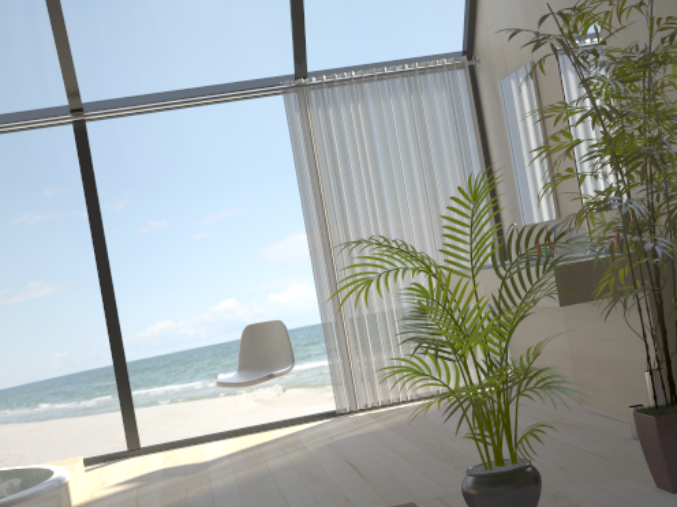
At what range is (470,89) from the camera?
7.58m

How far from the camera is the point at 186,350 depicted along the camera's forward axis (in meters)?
17.6

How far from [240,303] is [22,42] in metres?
4.80

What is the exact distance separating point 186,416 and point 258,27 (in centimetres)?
575

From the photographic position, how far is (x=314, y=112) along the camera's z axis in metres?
7.46

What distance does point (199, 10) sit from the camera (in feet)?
58.3

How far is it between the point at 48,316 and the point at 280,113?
4385 mm

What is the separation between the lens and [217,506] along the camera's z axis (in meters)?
5.21

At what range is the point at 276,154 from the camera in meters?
17.8

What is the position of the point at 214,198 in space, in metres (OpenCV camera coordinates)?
(-1.79, -0.80, 17.70)

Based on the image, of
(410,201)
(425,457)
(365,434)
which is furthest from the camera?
(410,201)

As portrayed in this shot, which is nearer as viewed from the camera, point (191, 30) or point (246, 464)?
point (246, 464)

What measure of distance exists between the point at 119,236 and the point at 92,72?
238 centimetres

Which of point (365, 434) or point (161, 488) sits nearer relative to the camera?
point (161, 488)

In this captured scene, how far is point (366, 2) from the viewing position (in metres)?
17.7

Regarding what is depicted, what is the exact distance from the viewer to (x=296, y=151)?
24.5 ft

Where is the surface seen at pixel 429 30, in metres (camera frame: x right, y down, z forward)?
(1.33, -3.27, 17.62)

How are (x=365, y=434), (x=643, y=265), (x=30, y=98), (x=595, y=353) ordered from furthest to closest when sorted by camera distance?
(x=30, y=98) → (x=365, y=434) → (x=595, y=353) → (x=643, y=265)

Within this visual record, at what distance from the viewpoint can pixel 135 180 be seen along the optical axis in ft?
57.7

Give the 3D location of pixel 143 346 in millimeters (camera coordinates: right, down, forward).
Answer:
(-2775, 1339, 17528)

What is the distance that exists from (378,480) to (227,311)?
12.7 metres

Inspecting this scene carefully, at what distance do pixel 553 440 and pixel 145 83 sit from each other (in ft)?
43.7

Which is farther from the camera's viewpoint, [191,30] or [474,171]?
[191,30]
